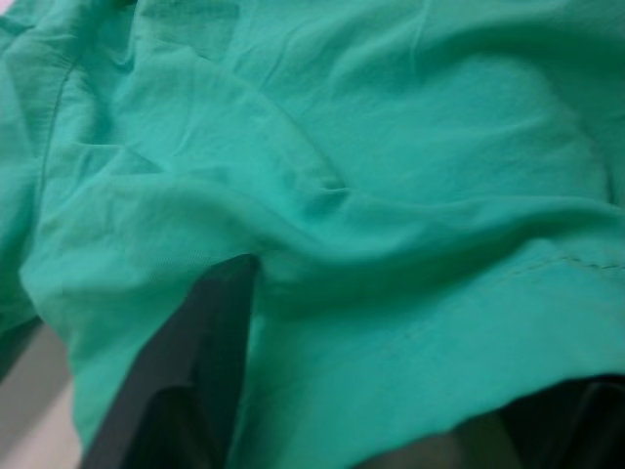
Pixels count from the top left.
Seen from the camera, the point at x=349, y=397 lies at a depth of 0.079 m.
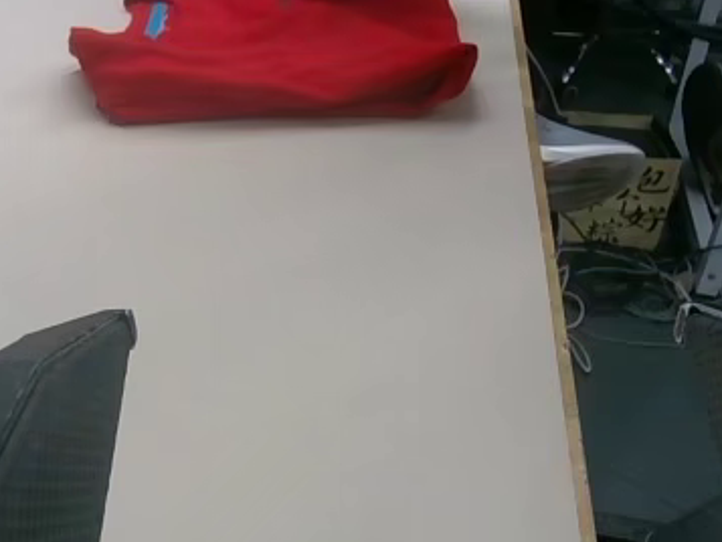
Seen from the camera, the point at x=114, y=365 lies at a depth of 0.093 m.
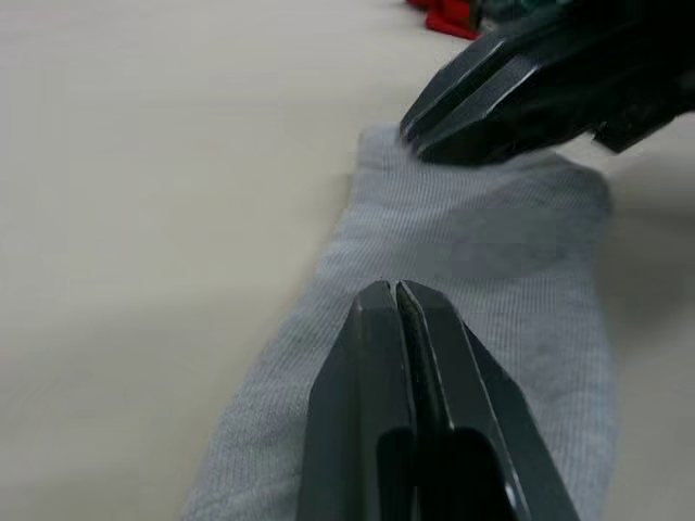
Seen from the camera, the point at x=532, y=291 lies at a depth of 0.115 m.
